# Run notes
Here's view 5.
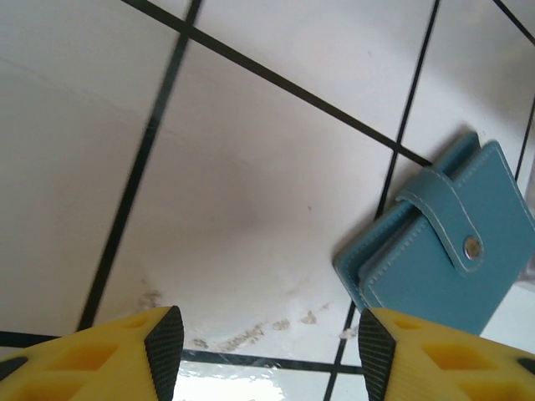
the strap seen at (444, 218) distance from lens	0.14 m.
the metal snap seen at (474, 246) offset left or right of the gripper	Right 0.09 m.
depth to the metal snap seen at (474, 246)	0.15 m.
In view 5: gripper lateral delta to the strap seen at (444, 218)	Right 0.07 m.
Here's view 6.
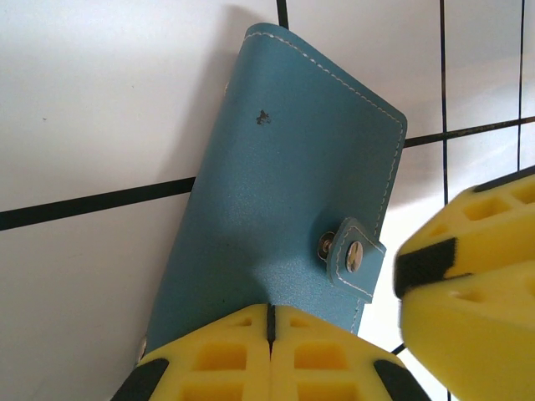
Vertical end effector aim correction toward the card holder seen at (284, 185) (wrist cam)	Up.
